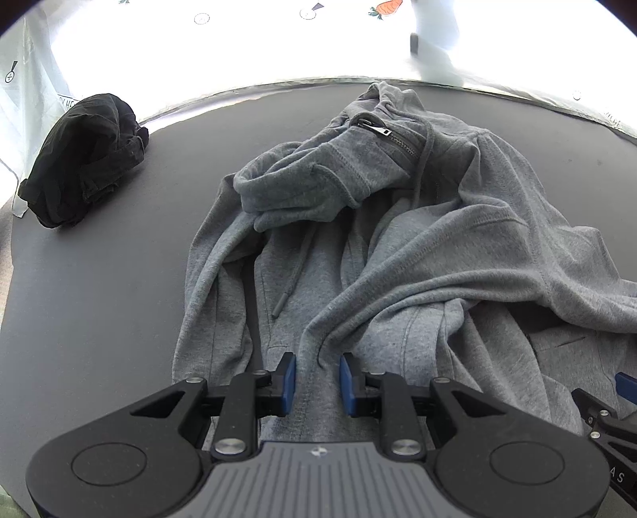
Question: What's the distance from my viewpoint to the dark grey table at (100, 299)? Tell me briefly. Answer "absent" if you can't see it.
Answer: I'd say 276 mm.

